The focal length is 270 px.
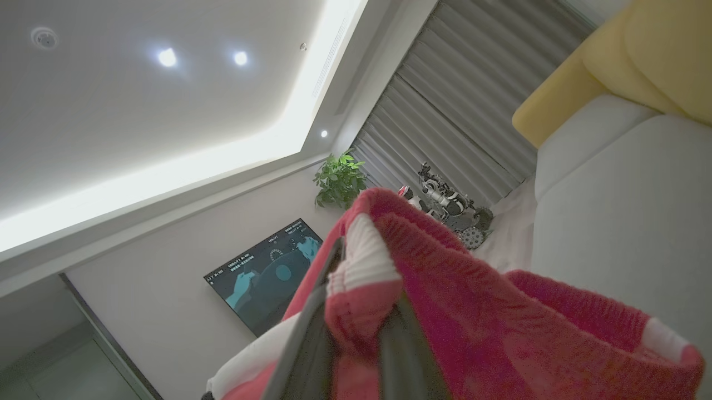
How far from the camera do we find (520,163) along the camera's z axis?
3.041 metres

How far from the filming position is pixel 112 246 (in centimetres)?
212.9

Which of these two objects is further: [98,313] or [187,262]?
[187,262]

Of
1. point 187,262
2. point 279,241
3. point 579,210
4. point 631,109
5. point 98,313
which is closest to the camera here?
point 579,210

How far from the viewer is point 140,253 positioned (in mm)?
2203

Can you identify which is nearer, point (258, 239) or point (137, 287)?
point (137, 287)

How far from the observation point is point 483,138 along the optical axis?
123.28 inches

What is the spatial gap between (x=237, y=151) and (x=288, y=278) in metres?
1.456

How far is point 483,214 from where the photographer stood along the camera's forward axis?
2.876 m

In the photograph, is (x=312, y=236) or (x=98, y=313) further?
(x=312, y=236)

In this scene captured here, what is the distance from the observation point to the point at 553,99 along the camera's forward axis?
2000 mm

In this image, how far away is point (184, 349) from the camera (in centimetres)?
195.1

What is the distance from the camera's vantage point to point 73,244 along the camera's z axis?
198.4cm

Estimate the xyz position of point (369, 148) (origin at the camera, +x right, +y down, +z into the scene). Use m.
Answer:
(0.175, -1.076, 3.976)

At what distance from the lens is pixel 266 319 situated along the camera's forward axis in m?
2.311

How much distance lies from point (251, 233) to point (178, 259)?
2.210ft

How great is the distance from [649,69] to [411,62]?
2.850m

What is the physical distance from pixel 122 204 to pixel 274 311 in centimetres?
150.0

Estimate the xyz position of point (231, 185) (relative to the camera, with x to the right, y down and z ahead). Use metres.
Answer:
(-1.368, -0.405, 2.985)

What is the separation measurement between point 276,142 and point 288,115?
338 mm

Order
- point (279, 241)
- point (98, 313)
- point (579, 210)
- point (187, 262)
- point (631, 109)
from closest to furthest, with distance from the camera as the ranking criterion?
point (579, 210) < point (631, 109) < point (98, 313) < point (187, 262) < point (279, 241)

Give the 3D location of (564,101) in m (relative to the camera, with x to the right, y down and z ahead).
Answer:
(1.515, -0.885, 1.960)

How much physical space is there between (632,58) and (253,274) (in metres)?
2.665
